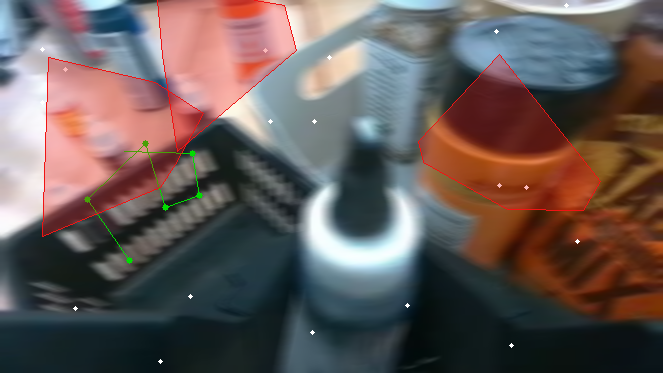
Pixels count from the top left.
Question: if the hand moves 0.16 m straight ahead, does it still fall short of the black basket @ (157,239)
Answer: no

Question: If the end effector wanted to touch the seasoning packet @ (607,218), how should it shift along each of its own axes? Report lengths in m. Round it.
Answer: It needs 0.08 m to the right, 0.01 m up and 0.00 m forward.

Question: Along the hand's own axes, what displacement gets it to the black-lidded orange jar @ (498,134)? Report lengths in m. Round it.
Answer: I'd say 0.04 m to the right, 0.04 m up and 0.00 m back.

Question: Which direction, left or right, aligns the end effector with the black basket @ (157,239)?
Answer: From what I can see, left.

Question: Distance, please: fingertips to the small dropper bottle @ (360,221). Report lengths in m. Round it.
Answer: That's about 0.03 m.

